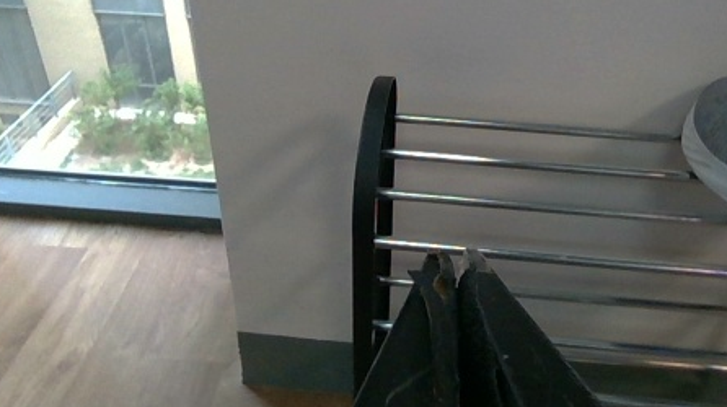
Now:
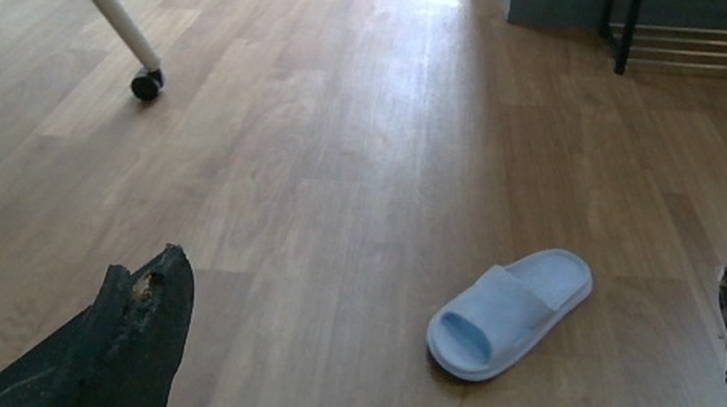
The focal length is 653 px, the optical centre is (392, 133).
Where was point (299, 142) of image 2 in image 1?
hidden
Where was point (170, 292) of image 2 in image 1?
on the gripper
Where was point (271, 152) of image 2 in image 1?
hidden
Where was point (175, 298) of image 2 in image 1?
on the gripper
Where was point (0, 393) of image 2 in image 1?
on the gripper
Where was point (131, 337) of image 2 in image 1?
on the gripper
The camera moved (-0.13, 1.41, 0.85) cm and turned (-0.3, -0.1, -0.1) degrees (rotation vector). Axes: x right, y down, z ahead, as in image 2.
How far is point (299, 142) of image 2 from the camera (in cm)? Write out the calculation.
In image 1: hidden, so can't triangulate
Estimated depth ≈ 104.0 cm
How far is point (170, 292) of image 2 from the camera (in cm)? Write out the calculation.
In image 1: it moves with the camera, so can't triangulate
Estimated depth ≈ 8.9 cm
